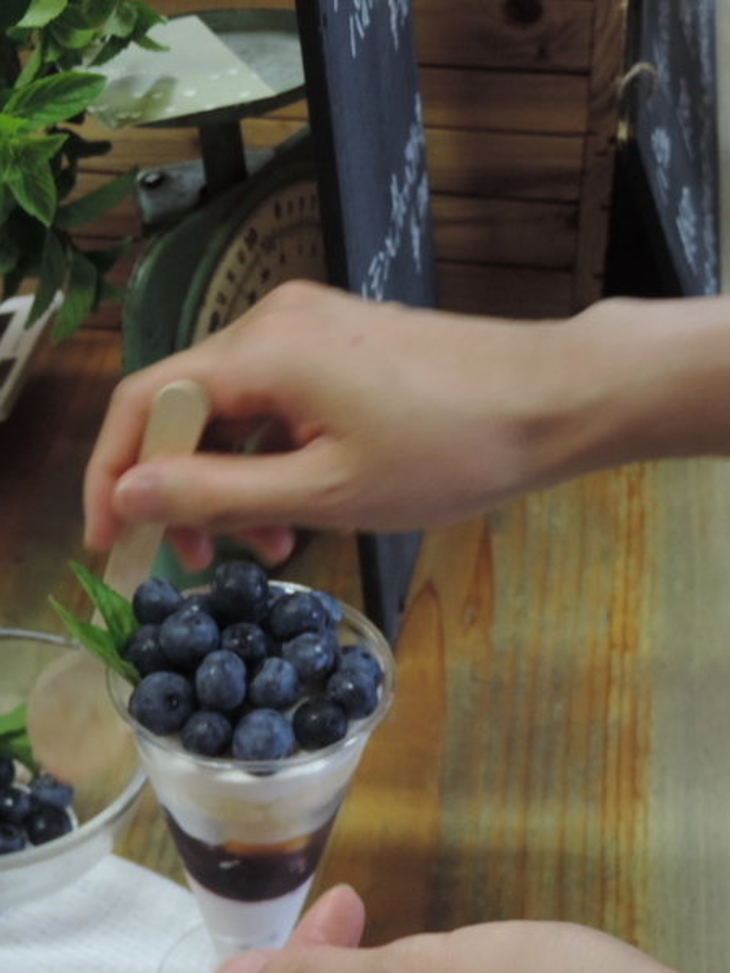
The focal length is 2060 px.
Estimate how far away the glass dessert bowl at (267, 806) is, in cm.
60.1
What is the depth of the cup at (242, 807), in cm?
60.1
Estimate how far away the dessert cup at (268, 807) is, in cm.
60.1
